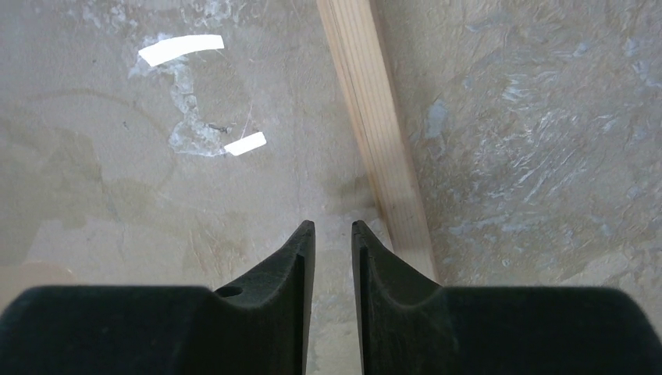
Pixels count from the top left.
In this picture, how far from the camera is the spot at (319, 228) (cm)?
17.4
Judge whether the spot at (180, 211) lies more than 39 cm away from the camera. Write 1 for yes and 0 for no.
0
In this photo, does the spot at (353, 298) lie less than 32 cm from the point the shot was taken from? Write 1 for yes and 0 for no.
1
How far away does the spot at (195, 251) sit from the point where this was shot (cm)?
20.0
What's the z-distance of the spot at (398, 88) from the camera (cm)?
13.6
